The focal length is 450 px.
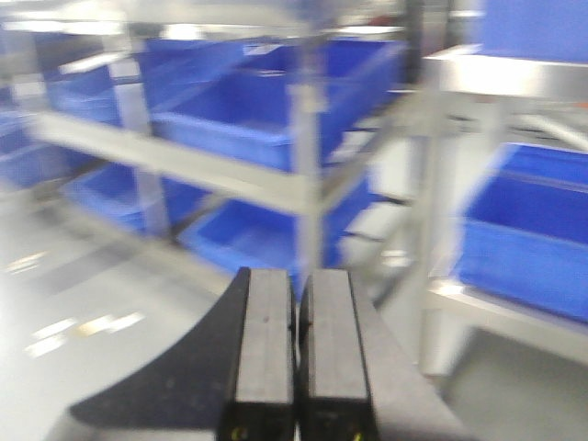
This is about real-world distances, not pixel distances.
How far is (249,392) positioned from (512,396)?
1271 millimetres

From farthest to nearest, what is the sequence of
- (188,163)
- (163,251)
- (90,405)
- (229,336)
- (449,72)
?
(163,251), (188,163), (449,72), (229,336), (90,405)

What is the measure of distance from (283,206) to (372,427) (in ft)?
3.75

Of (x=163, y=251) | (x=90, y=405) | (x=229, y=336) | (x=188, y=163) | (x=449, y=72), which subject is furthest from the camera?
(x=163, y=251)

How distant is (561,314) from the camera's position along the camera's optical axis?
3.224 ft

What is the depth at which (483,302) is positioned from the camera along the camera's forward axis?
1003mm

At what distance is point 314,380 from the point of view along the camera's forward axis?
75 millimetres

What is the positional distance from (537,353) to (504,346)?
0.254 ft

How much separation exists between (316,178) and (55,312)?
1.06m

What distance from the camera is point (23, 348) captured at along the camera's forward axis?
55.84 inches

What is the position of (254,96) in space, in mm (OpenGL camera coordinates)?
(-98, 359, -1556)

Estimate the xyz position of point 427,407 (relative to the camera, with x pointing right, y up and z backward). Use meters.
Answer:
(0.021, -0.030, -0.067)

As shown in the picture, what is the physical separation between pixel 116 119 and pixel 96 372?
0.86 metres

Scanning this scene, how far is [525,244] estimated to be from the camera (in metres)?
0.96

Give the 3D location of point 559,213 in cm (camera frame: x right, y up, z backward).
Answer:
(73.4, -3.4, -121.3)

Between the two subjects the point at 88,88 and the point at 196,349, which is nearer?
the point at 196,349

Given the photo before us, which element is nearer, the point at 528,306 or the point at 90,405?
the point at 90,405

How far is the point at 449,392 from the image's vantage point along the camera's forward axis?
114.5 centimetres

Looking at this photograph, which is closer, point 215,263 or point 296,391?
point 296,391

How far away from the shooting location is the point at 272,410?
2.75 inches

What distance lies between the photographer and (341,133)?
4.012 ft

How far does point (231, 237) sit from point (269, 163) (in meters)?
0.56

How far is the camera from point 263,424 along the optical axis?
0.232ft
